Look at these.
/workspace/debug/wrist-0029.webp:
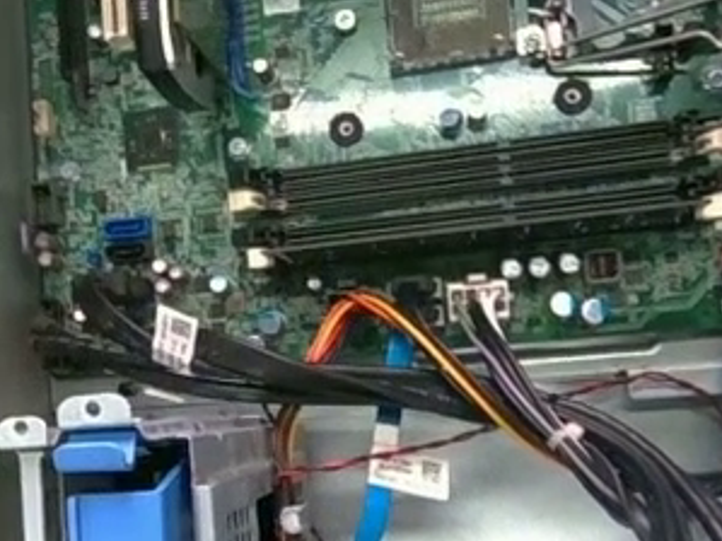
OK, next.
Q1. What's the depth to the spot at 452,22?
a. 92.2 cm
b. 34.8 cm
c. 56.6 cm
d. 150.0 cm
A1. b

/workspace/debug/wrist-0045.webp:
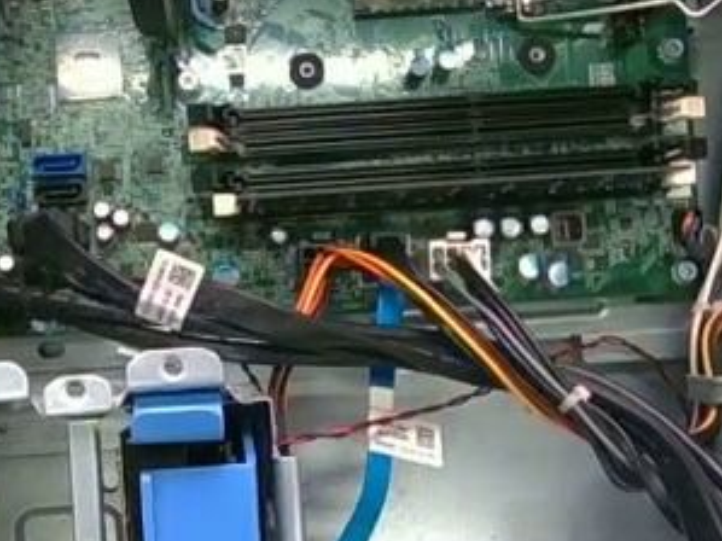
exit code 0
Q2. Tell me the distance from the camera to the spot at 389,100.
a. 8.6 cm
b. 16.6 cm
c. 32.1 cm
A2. c

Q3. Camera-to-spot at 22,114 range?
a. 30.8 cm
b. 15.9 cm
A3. a

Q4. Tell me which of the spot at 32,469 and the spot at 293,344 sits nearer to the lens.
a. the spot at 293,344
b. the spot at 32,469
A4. a

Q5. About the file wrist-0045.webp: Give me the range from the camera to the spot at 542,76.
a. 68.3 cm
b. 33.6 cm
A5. b

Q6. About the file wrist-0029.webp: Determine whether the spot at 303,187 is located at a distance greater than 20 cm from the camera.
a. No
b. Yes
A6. b

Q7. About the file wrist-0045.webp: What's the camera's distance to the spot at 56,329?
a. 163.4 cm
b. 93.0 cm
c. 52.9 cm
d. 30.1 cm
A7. d

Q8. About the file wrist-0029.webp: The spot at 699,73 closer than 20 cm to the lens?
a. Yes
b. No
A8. b

